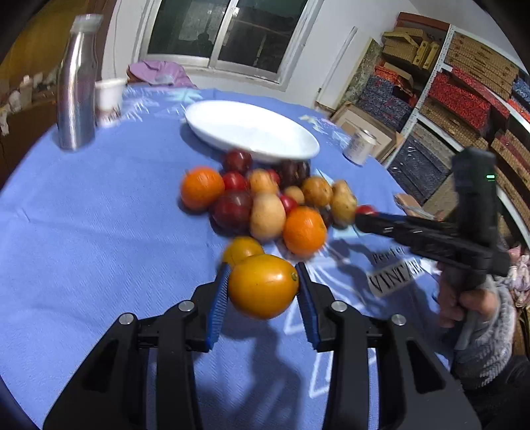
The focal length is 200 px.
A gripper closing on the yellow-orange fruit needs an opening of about 3.6 cm.
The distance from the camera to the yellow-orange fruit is 9.5 cm.
